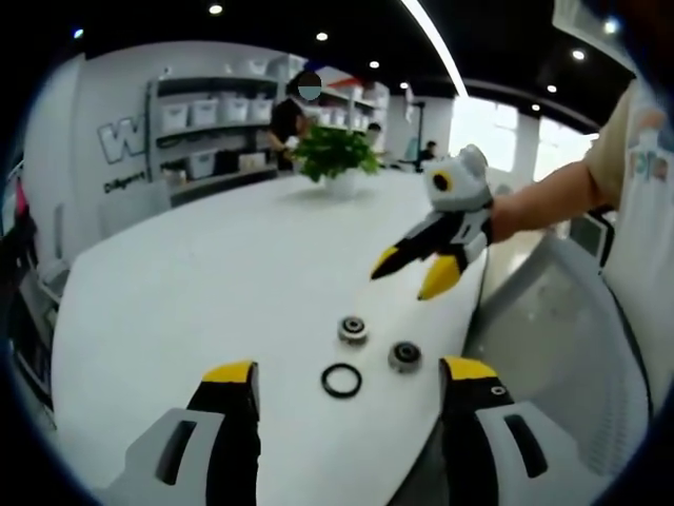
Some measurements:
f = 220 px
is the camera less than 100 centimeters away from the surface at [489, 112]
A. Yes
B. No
B
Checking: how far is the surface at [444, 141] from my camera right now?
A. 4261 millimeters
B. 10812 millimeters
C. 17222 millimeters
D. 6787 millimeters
A
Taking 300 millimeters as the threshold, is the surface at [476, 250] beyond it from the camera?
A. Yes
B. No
B
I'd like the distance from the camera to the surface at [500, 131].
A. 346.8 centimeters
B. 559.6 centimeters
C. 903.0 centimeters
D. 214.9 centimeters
A
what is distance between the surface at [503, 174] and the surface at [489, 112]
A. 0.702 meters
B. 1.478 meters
B
